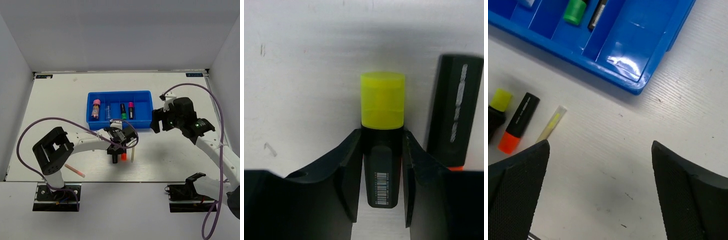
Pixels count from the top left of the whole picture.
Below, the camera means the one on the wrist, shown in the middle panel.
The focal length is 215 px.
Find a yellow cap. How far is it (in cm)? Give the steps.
Location: (382, 101)
Edges: (382, 71), (382, 129)
Size in the image = 129 - 71 = 58 px
True size ≈ 3.4 cm
Distance from the camera = focal length * true size / size in the image = 215 * 3.4 / 58 = 12.6 cm
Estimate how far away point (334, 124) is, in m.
0.149
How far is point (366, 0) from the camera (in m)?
0.116
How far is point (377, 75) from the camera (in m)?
0.123
